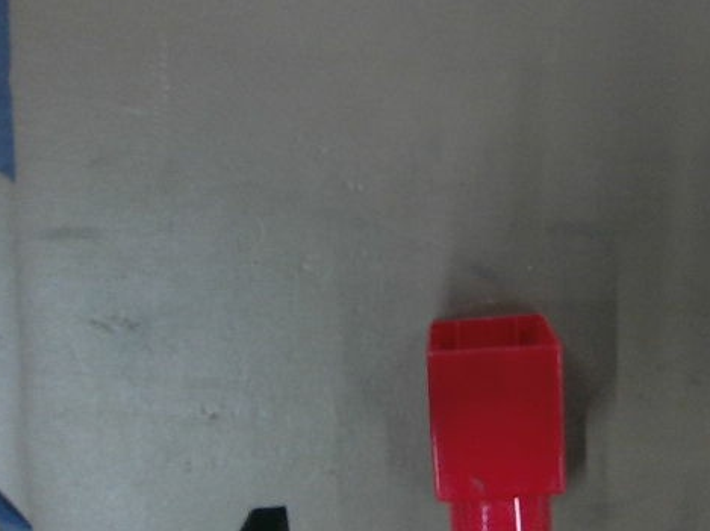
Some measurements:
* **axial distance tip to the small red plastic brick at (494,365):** 0.006 meters
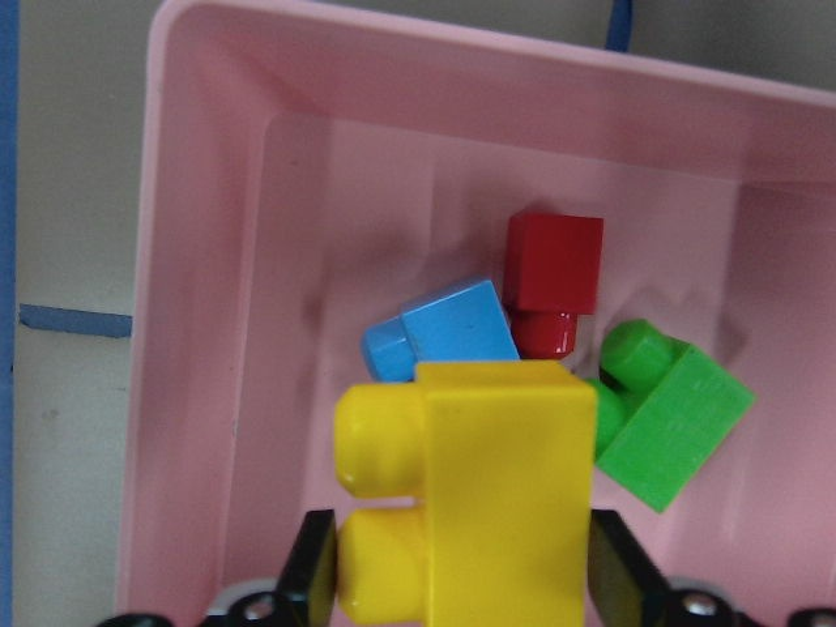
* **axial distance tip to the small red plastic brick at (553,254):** 0.089 meters
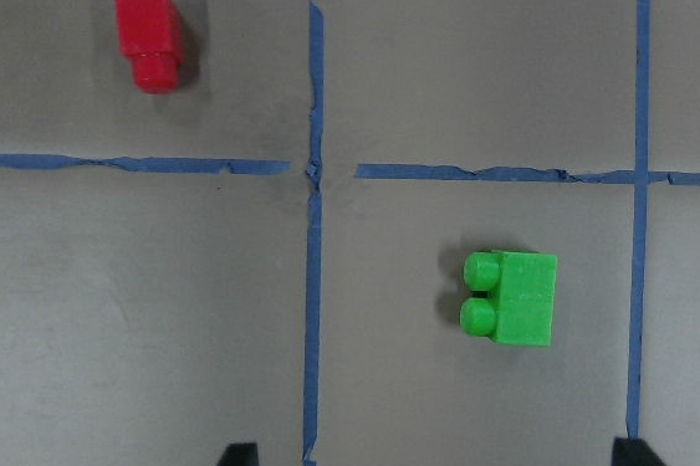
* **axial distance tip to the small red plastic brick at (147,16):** 0.214 meters
